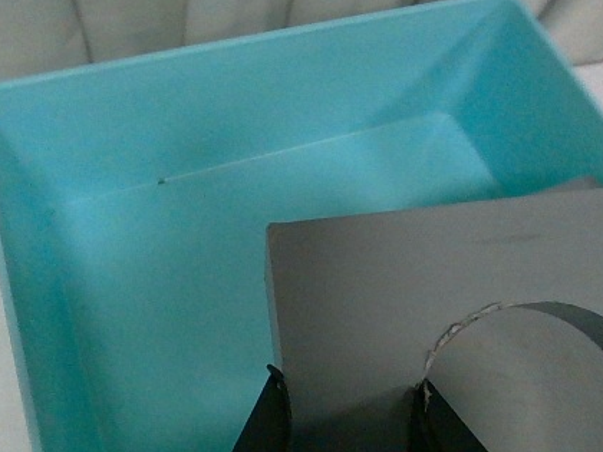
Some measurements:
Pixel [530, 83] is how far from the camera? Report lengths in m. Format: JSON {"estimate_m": 0.360}
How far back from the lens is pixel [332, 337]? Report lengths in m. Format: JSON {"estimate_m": 0.097}
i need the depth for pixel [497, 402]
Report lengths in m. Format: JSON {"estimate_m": 0.106}
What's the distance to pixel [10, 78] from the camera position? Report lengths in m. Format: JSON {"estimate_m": 0.296}
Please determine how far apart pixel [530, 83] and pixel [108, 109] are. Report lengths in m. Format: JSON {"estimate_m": 0.250}
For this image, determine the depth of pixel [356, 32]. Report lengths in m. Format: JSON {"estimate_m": 0.334}
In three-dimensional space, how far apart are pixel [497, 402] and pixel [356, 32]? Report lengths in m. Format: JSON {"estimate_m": 0.269}
